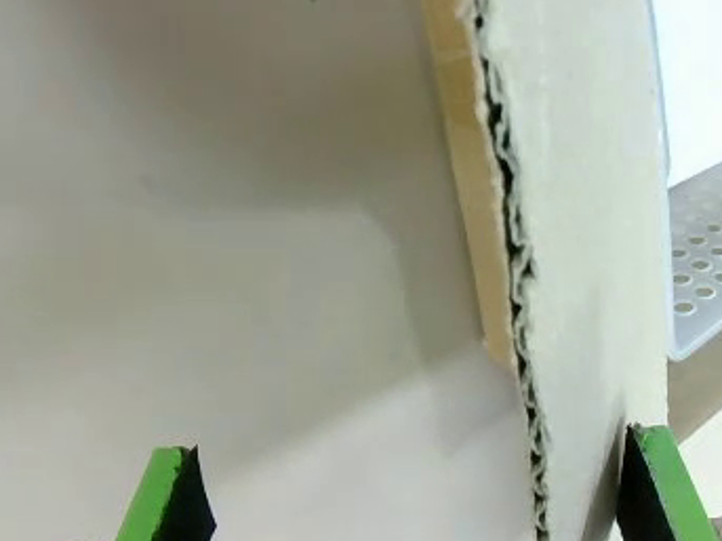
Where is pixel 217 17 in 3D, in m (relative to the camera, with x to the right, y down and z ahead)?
(-0.043, -0.076, 0.218)

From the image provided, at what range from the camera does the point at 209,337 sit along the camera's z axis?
0.838 feet

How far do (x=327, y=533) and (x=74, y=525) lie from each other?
0.362ft

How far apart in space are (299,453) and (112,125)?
0.482ft

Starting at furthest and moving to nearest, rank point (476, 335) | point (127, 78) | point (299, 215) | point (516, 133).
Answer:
point (476, 335)
point (299, 215)
point (127, 78)
point (516, 133)

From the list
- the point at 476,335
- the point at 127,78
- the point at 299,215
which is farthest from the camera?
the point at 476,335

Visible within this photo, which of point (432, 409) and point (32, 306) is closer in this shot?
point (32, 306)

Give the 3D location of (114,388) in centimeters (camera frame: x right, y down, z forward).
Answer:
(-8.3, 4.0, 24.5)

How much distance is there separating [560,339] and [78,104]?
0.16m

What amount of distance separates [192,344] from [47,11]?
0.389 ft

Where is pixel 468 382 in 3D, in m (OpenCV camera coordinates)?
(0.046, 0.048, 0.323)

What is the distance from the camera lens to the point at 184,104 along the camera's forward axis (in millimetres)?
223

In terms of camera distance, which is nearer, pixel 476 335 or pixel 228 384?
pixel 228 384

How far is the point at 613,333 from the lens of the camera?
0.12 meters

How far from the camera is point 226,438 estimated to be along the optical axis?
0.898 feet

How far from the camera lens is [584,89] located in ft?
0.32

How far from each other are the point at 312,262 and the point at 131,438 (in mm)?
89

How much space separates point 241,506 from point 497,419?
0.408 feet

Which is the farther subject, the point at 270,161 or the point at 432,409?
the point at 432,409

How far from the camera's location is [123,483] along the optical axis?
258 mm

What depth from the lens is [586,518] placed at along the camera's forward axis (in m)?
0.12

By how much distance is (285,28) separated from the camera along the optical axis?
0.755 ft

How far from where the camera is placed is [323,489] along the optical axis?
30.5 cm
